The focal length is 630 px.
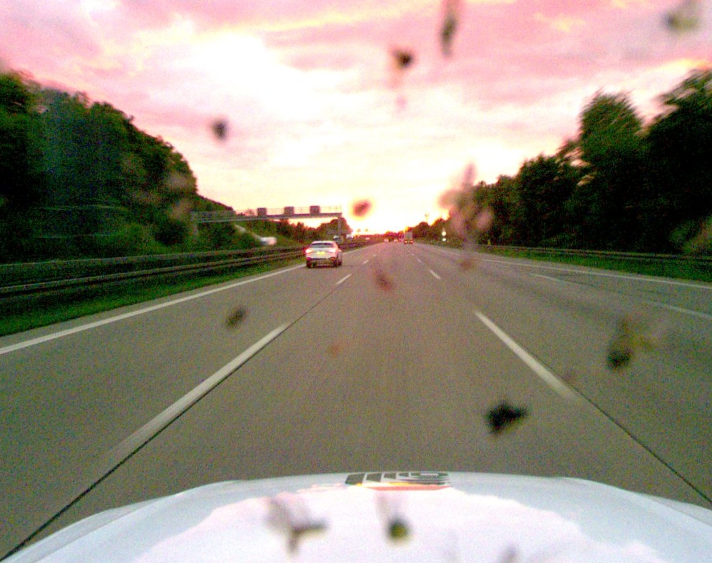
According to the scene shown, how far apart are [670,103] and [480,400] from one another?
2765cm

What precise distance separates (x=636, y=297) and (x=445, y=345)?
8.43 meters

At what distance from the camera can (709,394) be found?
234 inches

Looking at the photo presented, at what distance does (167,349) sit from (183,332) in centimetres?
173

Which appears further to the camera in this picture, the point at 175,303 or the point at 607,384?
the point at 175,303

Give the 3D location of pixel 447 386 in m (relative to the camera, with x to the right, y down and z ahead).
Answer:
(0.97, 1.06, 6.62)

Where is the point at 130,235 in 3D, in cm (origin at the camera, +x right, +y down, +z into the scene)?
(-785, -165, 2251)

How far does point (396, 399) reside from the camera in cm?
617

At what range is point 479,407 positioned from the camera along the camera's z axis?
19.1 feet

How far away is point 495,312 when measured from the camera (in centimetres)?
1300

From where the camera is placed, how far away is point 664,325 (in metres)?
10.4

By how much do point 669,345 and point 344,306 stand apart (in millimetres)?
7854

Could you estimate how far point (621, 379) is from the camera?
6686 millimetres

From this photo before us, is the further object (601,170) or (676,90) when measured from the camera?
(601,170)

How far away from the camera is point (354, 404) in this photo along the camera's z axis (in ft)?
19.9

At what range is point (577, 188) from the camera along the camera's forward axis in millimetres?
55494

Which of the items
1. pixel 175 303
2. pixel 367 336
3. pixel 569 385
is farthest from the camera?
pixel 175 303

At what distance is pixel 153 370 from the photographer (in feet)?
25.9

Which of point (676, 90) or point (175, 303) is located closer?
point (175, 303)

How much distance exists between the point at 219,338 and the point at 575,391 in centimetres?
600

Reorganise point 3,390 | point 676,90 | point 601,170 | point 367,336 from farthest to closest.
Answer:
point 601,170 > point 676,90 > point 367,336 > point 3,390

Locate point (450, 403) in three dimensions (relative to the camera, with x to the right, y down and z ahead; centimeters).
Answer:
(90, 111, 593)

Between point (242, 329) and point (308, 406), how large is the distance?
5.60 metres
